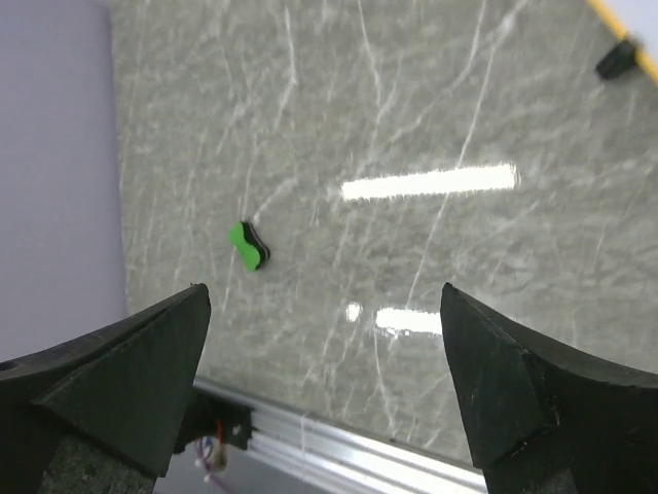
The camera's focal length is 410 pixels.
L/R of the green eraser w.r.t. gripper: left
